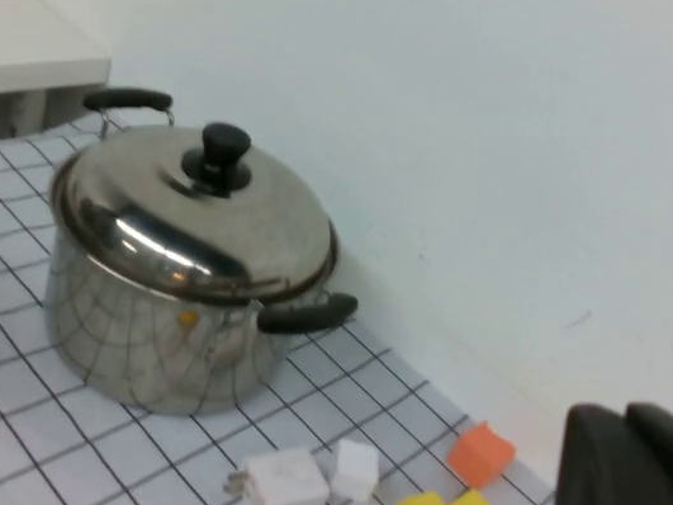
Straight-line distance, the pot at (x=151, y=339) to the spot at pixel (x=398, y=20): 34 cm.
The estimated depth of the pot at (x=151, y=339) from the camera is 54 cm.
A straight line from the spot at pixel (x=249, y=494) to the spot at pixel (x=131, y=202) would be 22 cm long.
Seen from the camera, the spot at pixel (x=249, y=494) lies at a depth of 54 cm.
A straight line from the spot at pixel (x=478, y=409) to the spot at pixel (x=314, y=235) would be 23 cm long.
